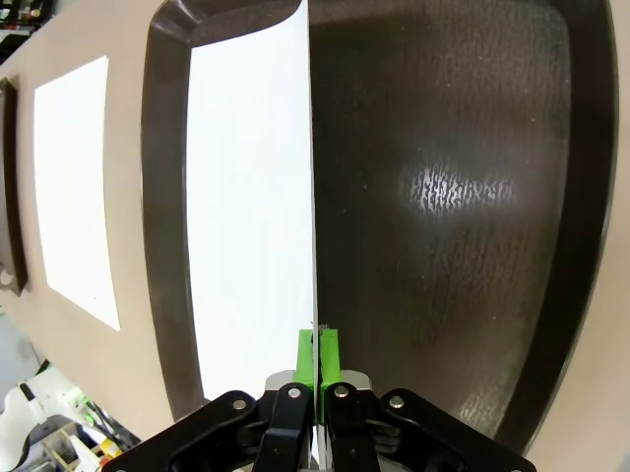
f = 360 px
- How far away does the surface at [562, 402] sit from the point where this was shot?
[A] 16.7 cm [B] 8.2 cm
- [A] 16.7 cm
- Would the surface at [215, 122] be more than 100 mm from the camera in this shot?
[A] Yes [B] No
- [A] Yes
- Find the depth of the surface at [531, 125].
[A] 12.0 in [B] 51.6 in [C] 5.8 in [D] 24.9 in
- [C] 5.8 in
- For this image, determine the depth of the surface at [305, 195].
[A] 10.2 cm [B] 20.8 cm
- [B] 20.8 cm
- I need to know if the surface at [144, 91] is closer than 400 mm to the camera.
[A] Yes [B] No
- [A] Yes
